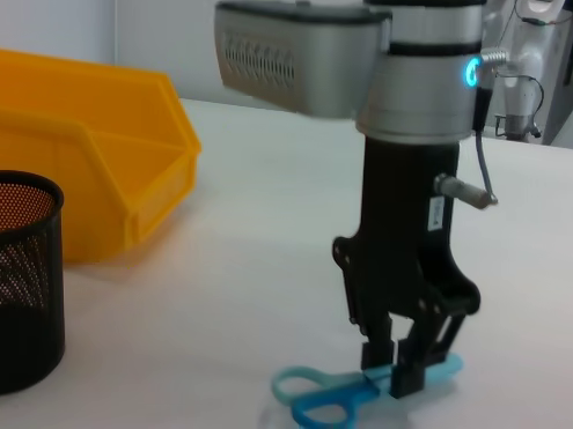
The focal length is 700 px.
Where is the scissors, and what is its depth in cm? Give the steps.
Pixel: (346, 391)
Opposite edges: (276, 398), (380, 397)
Size in pixels = √((380 − 276)² + (398 − 397)²) = 104 px
True size ≈ 6.0 cm
Distance from the camera = focal length × true size ÷ size in pixels = 700 × 6.0 ÷ 104 = 40.4 cm
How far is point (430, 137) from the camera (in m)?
0.33
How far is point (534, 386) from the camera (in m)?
0.43
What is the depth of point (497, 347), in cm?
46.4
